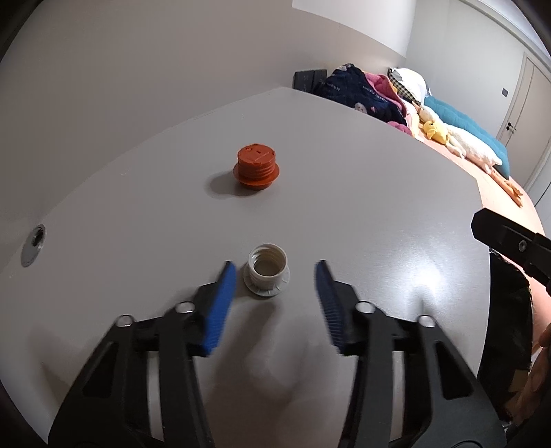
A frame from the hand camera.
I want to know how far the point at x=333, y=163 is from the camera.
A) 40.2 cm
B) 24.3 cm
B) 24.3 cm
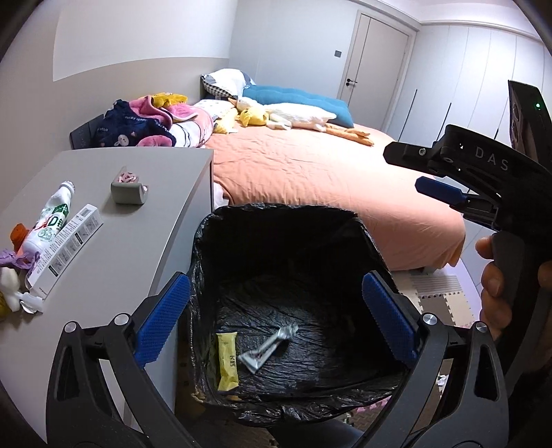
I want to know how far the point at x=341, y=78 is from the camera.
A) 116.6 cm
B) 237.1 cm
B) 237.1 cm
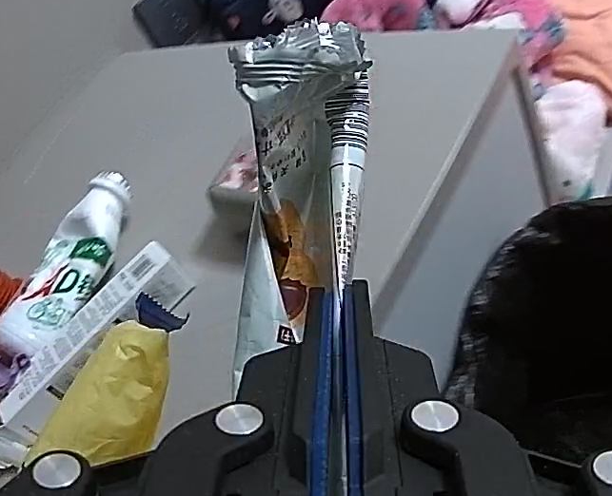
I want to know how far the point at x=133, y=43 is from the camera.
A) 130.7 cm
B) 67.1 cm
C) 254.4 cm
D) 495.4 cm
B) 67.1 cm
